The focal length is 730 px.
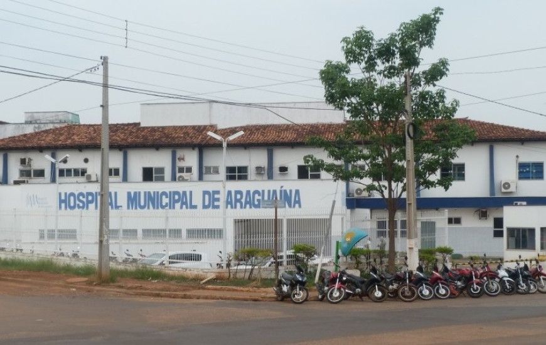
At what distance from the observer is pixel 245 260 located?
23016 millimetres

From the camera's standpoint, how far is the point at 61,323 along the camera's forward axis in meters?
14.3

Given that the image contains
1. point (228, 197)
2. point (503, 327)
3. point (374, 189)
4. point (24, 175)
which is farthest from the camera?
point (24, 175)

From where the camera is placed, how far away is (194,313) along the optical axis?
16.0 m

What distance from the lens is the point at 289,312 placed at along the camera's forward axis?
1662 cm

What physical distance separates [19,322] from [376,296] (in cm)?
905

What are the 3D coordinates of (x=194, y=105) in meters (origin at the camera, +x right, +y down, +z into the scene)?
(-4.93, -4.26, 45.84)

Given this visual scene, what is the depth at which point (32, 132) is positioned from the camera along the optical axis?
170 ft

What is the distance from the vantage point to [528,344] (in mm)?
12133

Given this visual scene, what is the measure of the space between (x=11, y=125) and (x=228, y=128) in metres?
18.8

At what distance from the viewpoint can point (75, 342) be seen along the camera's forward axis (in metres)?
12.0

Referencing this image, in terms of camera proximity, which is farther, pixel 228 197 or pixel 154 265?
pixel 228 197

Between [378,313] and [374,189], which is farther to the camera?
[374,189]

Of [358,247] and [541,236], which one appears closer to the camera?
[358,247]

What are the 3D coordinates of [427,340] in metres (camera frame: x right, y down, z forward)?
(2.64, 2.88, 12.41)

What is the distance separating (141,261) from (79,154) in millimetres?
19669

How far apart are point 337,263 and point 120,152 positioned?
80.4 feet

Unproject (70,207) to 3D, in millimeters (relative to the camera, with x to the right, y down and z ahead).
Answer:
(-10638, 1831, 38188)

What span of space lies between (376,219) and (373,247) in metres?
0.97

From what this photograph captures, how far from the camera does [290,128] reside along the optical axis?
43.6 meters

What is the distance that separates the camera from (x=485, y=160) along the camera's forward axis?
137ft

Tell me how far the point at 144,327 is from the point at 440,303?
8372 millimetres

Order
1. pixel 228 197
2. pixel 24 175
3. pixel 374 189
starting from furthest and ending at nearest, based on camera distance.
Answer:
1. pixel 24 175
2. pixel 228 197
3. pixel 374 189
